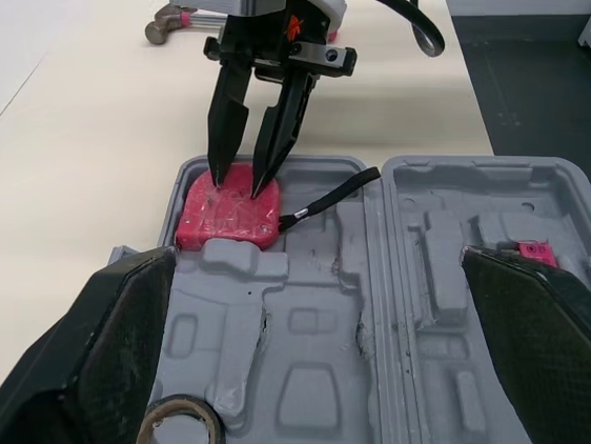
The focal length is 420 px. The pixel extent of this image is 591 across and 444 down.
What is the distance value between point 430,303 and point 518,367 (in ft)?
0.45

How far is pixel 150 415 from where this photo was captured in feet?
0.61

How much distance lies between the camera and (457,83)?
34.0 centimetres

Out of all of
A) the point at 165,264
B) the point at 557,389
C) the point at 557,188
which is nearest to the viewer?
the point at 557,389

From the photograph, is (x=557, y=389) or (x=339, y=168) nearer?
(x=557, y=389)

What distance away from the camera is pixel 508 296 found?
8.2 cm

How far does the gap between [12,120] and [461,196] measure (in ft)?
1.22

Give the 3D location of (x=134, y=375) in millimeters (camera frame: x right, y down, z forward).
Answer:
(-28, 27, 71)

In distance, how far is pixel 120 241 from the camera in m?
0.26

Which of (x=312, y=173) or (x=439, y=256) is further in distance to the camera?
(x=312, y=173)

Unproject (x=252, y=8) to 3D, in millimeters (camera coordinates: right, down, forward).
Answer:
(-17, -82, 158)

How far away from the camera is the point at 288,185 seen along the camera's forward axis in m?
0.27

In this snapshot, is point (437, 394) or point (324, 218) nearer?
point (437, 394)

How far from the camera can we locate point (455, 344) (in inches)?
8.09

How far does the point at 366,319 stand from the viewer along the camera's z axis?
0.677 feet

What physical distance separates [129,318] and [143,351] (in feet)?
0.03

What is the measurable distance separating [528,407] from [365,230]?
0.17 m

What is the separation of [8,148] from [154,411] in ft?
0.88

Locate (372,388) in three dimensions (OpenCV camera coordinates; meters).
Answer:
(0.035, 0.077, 0.190)

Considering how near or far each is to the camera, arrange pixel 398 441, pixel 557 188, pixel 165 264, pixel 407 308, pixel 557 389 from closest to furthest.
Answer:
pixel 557 389, pixel 165 264, pixel 398 441, pixel 407 308, pixel 557 188

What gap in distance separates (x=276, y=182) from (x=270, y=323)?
0.283ft

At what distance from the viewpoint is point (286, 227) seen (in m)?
0.25

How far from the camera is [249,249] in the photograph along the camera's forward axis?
0.23 m
